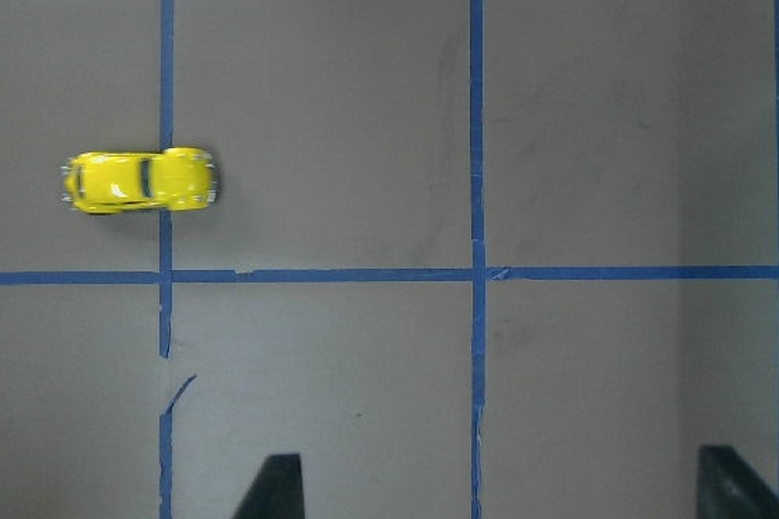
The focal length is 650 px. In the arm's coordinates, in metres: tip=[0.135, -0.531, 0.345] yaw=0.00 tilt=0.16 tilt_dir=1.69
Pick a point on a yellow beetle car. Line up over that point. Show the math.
Yellow beetle car: pixel (175, 179)
Going straight down, the gripper lands at: (474, 332)
Offset right in the picture ≈ -0.224 m
Offset up in the picture ≈ 0.119 m
Picture right, in the arm's axes = (cos(yaw), sin(yaw)) = (cos(0.00), sin(0.00)) = (1.000, 0.000)
Picture up, in the arm's axes = (-sin(yaw), cos(yaw)) = (0.000, 1.000)
Move = offset right · picture right + offset up · picture up = -0.224 · (1.000, 0.000) + 0.119 · (0.000, 1.000) = (-0.224, 0.119) m
New position = tip + move = (0.135, -0.531) + (-0.224, 0.119) = (-0.089, -0.412) m
Length of the move = √((-0.224)² + 0.119²) = 0.254 m
Lined up already (within 0.02 m)? 0.254 ≥ 0.02, so no
